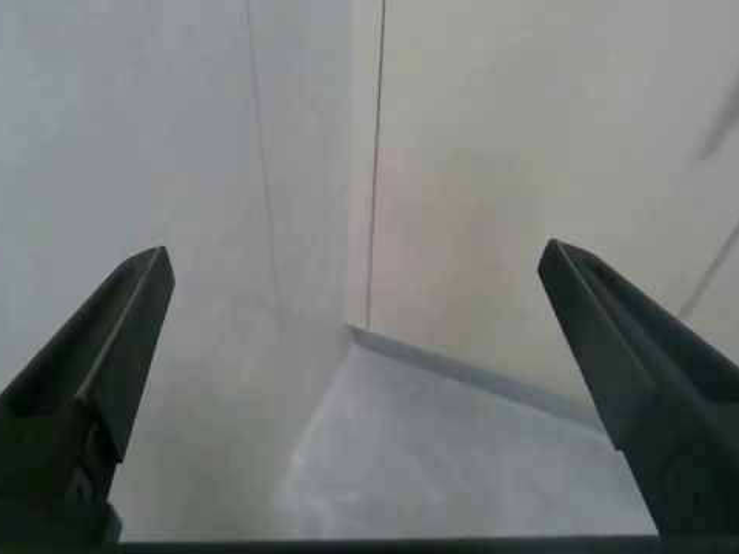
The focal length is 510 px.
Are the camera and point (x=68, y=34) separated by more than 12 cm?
yes
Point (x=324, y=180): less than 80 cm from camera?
yes
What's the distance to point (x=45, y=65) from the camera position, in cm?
24 cm
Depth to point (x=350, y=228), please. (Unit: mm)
732 mm
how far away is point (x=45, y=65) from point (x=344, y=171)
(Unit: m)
0.44 m
